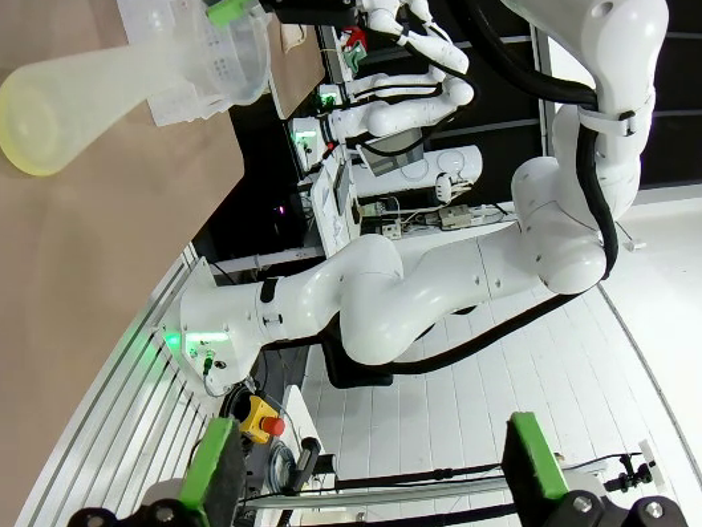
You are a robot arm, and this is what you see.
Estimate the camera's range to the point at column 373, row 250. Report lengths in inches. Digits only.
31.5

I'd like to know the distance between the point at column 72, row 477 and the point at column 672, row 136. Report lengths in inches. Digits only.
216.1

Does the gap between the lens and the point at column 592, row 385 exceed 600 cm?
No.

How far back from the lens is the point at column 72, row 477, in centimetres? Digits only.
48.7

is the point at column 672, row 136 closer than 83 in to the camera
No.

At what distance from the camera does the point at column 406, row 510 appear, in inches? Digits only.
91.5

